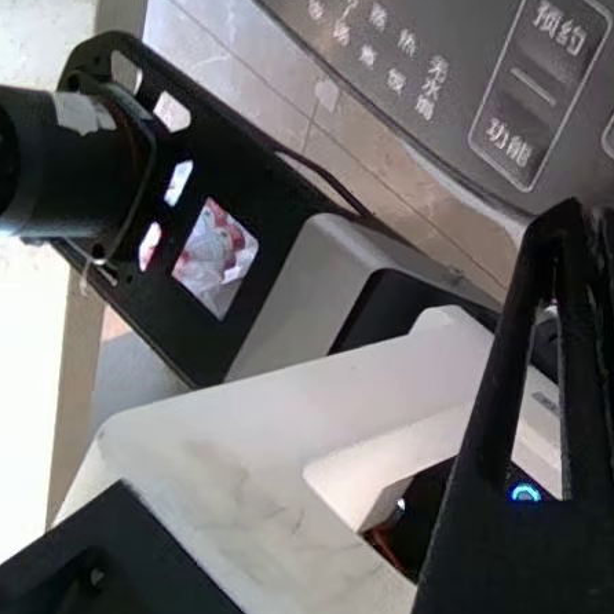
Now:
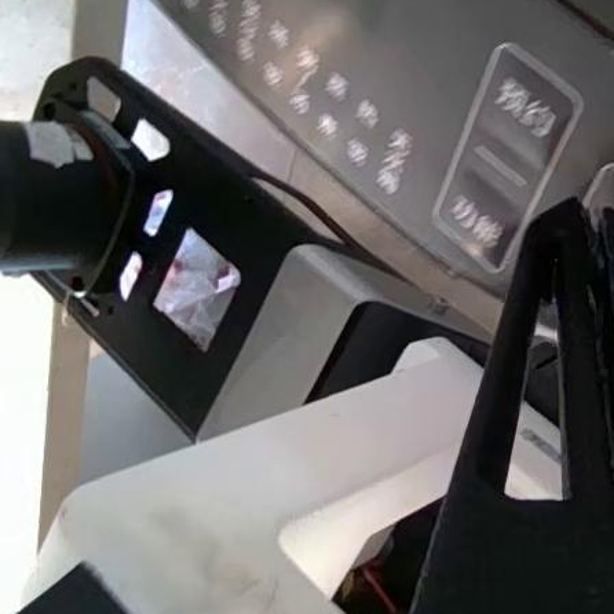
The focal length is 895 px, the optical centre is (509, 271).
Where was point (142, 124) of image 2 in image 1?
[164, 97]
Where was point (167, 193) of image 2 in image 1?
[187, 164]
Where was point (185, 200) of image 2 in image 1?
[205, 170]
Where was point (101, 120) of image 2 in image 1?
[124, 92]
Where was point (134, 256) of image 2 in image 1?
[153, 226]
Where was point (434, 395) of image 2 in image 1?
[449, 355]
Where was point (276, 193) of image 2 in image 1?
[294, 165]
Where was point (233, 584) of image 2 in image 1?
[261, 508]
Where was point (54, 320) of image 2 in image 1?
[69, 294]
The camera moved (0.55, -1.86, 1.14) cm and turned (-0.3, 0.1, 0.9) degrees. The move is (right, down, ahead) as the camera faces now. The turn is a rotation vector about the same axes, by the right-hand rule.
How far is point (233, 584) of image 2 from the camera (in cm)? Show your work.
In image 1: (261, 508)
Lens distortion: small
Without the rotation = (261, 508) rotated by (0.3, -0.1, -0.9) degrees = (263, 507)
Shift in y = 507 − 584 = -77 px
Pixels from centre = 507 − 271 = 236 px
Depth = (focal length × move down − pixels from centre × move ahead) / shift = (895 × (-1.86) − 236 × 1.14) / (-77) = (-1664.7 − 269.04) / (-77) = -1933.74 / (-77) = 25.1 cm
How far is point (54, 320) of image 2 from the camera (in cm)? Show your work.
In image 1: (69, 294)
Lens distortion: small
Without the rotation = (69, 294) rotated by (0.3, -0.1, -0.9) degrees = (68, 296)
Shift in y = 296 − 320 = -24 px
Pixels from centre = 296 − 271 = 25 px
Depth = (focal length × move down − pixels from centre × move ahead) / shift = (895 × (-1.86) − 25 × 1.14) / (-24) = (-1664.7 − 28.5) / (-24) = -1693.2 / (-24) = 70.5 cm
